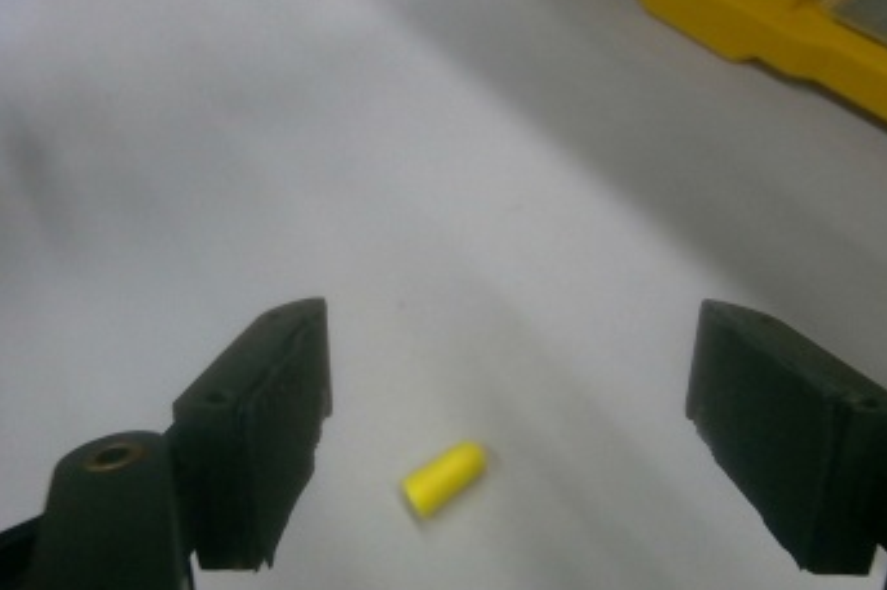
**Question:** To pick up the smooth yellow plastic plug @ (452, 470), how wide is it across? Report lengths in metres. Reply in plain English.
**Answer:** 0.011 meters

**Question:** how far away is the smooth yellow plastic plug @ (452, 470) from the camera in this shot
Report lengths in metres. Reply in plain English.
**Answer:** I'd say 0.155 meters.

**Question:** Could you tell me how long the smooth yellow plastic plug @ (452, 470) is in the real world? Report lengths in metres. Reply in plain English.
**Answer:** I make the smooth yellow plastic plug @ (452, 470) about 0.025 meters.

